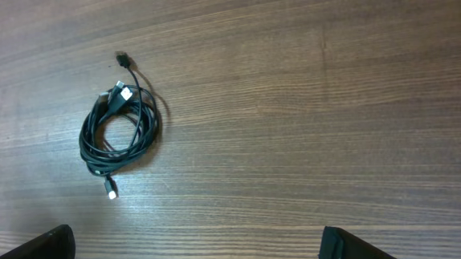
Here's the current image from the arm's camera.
On which side of the black plug seen at (122, 58), left or right as the camera sees it, should a brace go so it doesn't tip when the gripper pulls it sideways?
A) right B) left

A

Nudging the small plug seen at (110, 185) sideways with fingers on its left side in the camera's view: toward the gripper or away from the gripper?
A) toward the gripper B) away from the gripper

A

Going by the picture, should the small plug seen at (110, 185) be shifted right or left to make it more off-centre?
A) right B) left

B

If someone viewed this photo upside down, would the black plug seen at (122, 58) look higher than the small plug seen at (110, 185) to them?
A) yes B) no

B

